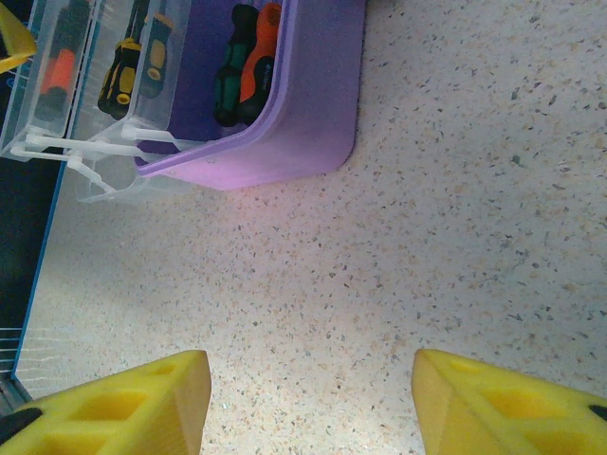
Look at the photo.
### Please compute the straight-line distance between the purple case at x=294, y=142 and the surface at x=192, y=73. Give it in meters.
Best guess: 0.120 m.

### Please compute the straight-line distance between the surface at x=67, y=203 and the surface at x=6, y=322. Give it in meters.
Best guess: 0.261 m.

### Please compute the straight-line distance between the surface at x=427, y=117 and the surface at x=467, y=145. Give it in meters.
Best guess: 0.029 m.

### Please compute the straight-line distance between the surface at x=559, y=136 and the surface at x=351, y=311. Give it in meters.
Best guess: 0.127 m.

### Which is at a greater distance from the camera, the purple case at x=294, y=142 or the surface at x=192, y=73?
The surface at x=192, y=73, by depth.

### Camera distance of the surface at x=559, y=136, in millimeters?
About 153 mm from the camera.

